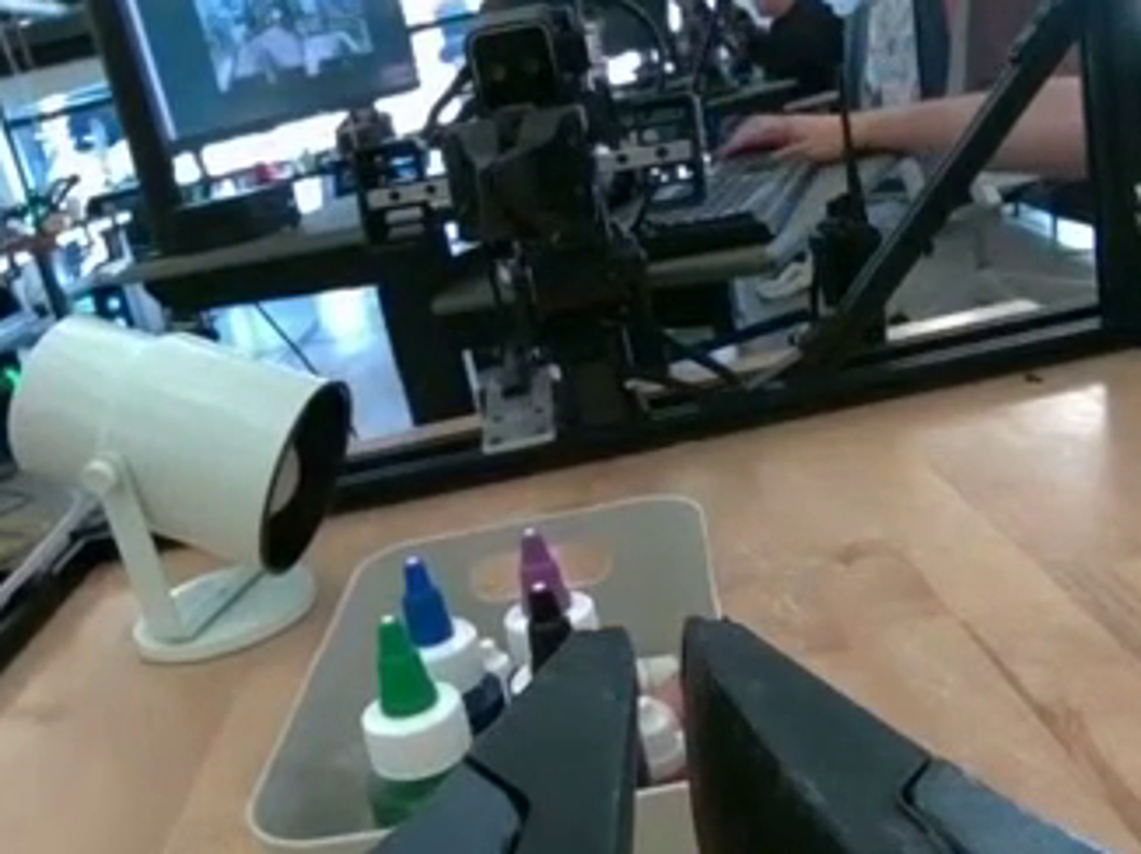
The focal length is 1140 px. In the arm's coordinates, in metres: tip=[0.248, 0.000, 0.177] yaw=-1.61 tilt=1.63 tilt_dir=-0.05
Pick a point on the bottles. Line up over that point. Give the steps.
Bottles: at (407, 666)
Going straight down, the gripper lands: below the picture
Gap right in the picture ≈ -0.067 m
Gap up in the picture ≈ 0.185 m
Picture right, in the arm's axes = (cos(yaw), sin(yaw)) = (cos(-1.61), sin(-1.61)) = (-0.039, -0.999)
Picture up, in the arm's axes = (-sin(yaw), cos(yaw)) = (0.999, -0.039)
Move = gap right * picture right + gap up * picture up = -0.067 * (-0.039, -0.999) + 0.185 * (0.999, -0.039) = (0.187, 0.060) m
Goal = tip + move = (0.248, 0.000) + (0.187, 0.060) = (0.435, 0.060) m
Distance to move = sqrt(0.187^2 + 0.060^2) = 0.196 m
Already lined up (within 0.02 m)? 0.196 >= 0.02, so no
